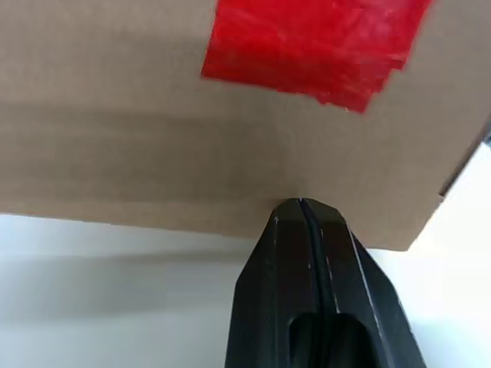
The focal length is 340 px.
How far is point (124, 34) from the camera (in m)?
0.065
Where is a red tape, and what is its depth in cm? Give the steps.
Location: (320, 37)
Edge pixels: (217, 5), (410, 49)
Apparent size = √((410 − 217)² + (49 − 5)²) = 198 px
Real size ≈ 4.1 cm
Depth = focal length × real size / apparent size = 340 × 4.1 / 198 = 7.0 cm
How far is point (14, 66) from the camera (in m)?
0.067
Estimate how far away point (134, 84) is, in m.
0.071
